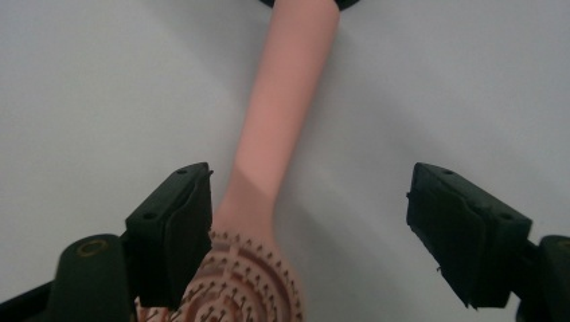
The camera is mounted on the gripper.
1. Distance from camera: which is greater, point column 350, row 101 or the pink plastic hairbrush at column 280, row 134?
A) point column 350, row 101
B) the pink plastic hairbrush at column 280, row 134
A)
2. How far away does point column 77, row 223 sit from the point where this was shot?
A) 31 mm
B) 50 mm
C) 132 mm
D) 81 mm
C)
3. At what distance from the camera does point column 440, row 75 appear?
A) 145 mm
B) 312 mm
A)
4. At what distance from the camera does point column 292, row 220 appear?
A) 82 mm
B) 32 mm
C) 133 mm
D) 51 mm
C)
